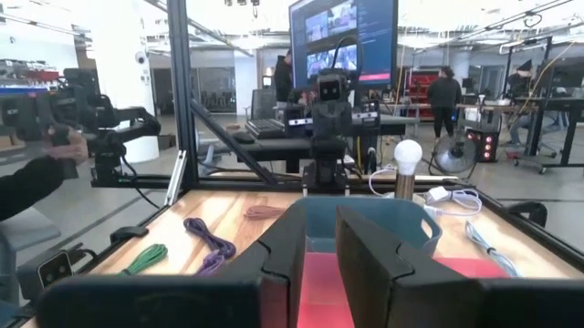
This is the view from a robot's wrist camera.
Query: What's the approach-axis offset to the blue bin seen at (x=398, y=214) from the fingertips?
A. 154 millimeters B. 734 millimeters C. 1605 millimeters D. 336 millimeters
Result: D
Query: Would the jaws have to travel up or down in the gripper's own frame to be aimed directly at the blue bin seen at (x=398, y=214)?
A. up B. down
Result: B
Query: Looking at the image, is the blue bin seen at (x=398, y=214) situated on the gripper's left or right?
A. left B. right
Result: B
